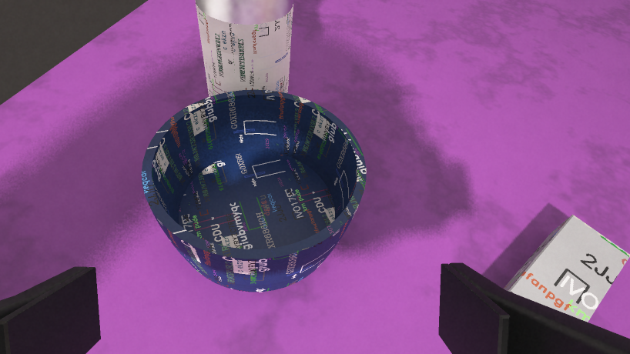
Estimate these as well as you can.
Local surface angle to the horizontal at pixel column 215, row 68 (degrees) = 90
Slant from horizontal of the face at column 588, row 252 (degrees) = 0
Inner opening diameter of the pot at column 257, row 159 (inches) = 4.3
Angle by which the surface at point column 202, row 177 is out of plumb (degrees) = 89
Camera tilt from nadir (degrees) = 40
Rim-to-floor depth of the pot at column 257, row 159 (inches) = 1.8
